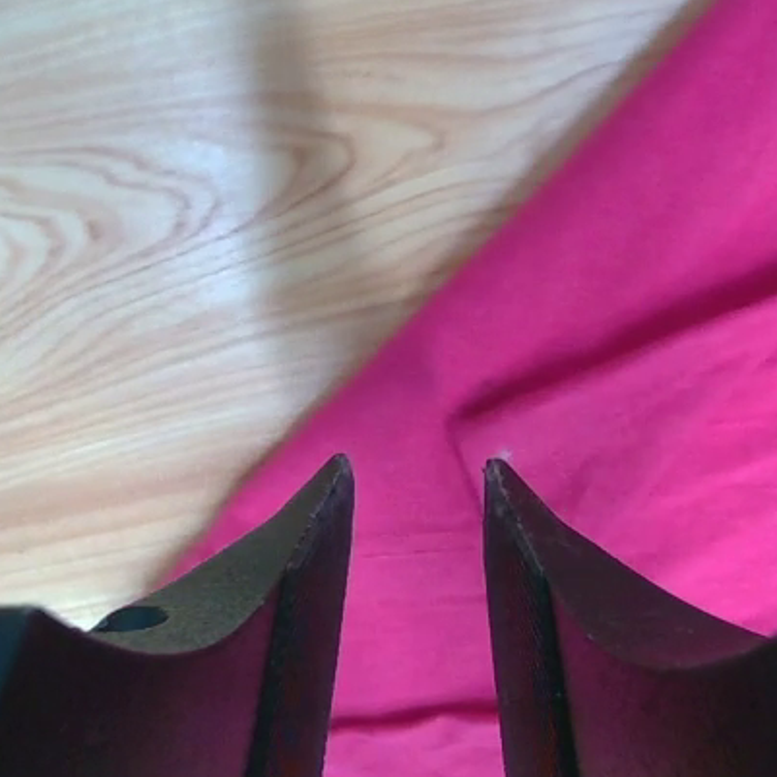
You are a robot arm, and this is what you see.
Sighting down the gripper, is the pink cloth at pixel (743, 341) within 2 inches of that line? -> no
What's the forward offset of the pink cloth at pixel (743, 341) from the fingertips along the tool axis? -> The pink cloth at pixel (743, 341) is 4.1 centimeters ahead.
